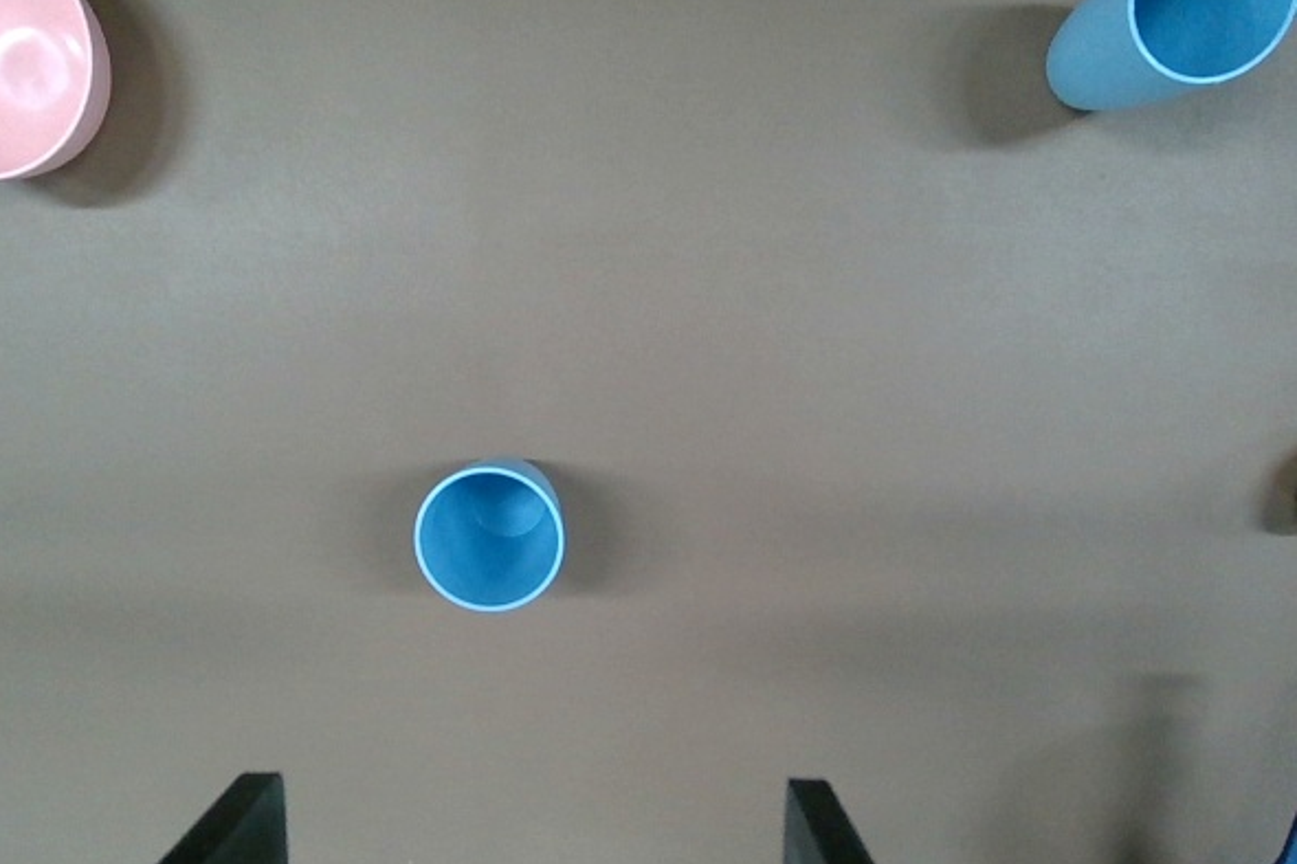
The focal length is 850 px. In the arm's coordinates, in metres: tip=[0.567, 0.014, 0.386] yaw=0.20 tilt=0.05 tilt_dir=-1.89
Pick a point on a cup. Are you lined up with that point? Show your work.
Cup: pixel (489, 530)
Where the gripper would land: (592, 484)
Offset right in the picture: about -0.066 m
Offset up in the picture: about -0.027 m
Picture right, in the arm's axes = (cos(yaw), sin(yaw)) = (cos(0.20), sin(0.20)) = (0.980, 0.199)
Picture up, in the arm's axes = (-sin(yaw), cos(yaw)) = (-0.199, 0.980)
Move = offset right * picture right + offset up * picture up = -0.066 * (0.980, 0.199) + (-0.027) * (-0.199, 0.980) = (-0.059, -0.040) m
Target = tip + move = (0.567, 0.014) + (-0.059, -0.040) = (0.508, -0.026) m
Length of the move = sqrt((-0.059)^2 + (-0.040)^2) = 0.071 m
Lined up (within 0.02 m)? 0.071 >= 0.02, so no
